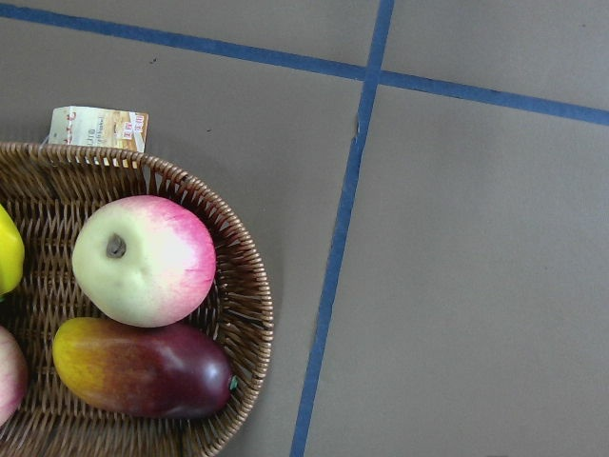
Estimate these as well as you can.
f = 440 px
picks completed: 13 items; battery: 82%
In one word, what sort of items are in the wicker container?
Fruit
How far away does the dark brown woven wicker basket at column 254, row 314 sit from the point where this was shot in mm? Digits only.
292
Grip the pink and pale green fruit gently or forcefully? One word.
Gently
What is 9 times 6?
It's 54
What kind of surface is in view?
Tiled floor with blue lines
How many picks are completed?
13 items have been picked.
